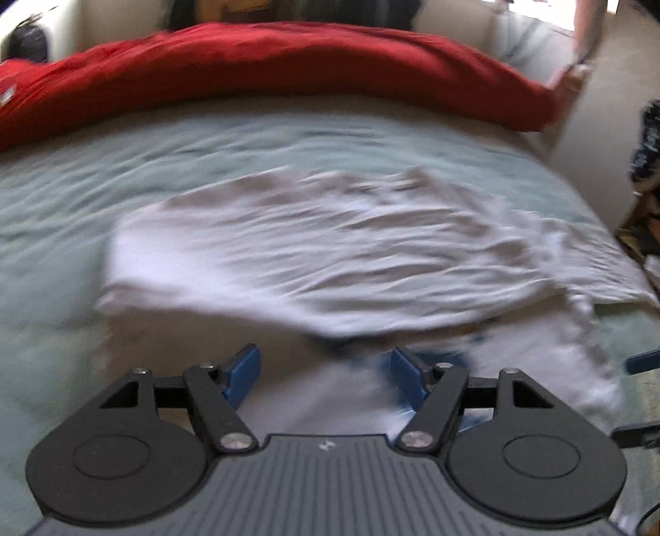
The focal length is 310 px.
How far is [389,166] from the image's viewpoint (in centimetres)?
33.2

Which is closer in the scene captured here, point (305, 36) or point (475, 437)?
point (475, 437)

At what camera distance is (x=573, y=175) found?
1.187 m

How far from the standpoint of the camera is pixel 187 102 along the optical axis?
1.395 ft

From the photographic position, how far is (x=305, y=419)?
0.150 m

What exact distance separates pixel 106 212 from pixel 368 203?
25.8 centimetres

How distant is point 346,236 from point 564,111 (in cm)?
185.8

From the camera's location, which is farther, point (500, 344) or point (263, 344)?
point (500, 344)

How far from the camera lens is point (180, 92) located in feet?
1.330

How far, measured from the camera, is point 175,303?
15.9 centimetres

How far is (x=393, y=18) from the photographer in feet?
4.062

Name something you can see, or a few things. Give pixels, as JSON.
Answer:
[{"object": "folded sleeve", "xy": [597, 269]}]

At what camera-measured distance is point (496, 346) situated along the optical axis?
0.194 m

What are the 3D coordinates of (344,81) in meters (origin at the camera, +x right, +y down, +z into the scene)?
(0.031, -0.348, 0.463)

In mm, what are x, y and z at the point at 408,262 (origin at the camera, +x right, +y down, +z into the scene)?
(62, -12, 226)

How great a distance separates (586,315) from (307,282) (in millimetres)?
272

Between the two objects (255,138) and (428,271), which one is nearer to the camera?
(428,271)

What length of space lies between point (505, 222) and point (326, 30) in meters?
0.601
